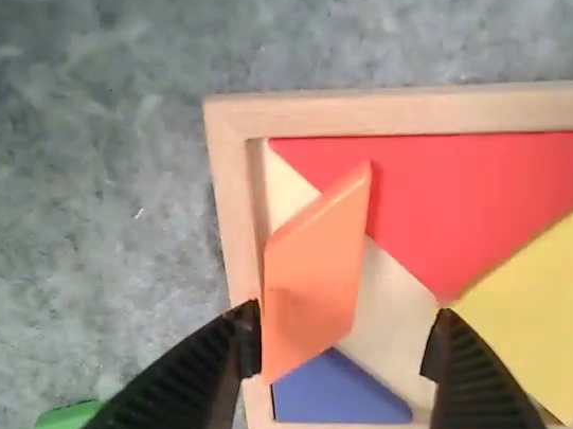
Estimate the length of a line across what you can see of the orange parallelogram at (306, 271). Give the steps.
Real size ≈ 2.8 cm
Edge pixels: (262, 267), (360, 276)
Size in pixels = √((360 − 262)² + (276 − 267)²) = 98 px
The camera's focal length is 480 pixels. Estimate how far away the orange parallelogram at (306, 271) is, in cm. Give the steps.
Distance from the camera = focal length × real size / size in pixels = 480 × 2.8 / 98 = 13.7 cm
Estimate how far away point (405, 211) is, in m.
0.13
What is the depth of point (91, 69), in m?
0.12
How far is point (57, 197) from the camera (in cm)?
14.1
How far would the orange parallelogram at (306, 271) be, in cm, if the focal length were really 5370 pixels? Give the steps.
Distance from the camera = focal length × real size / size in pixels = 5370 × 2.8 / 98 = 153.4 cm
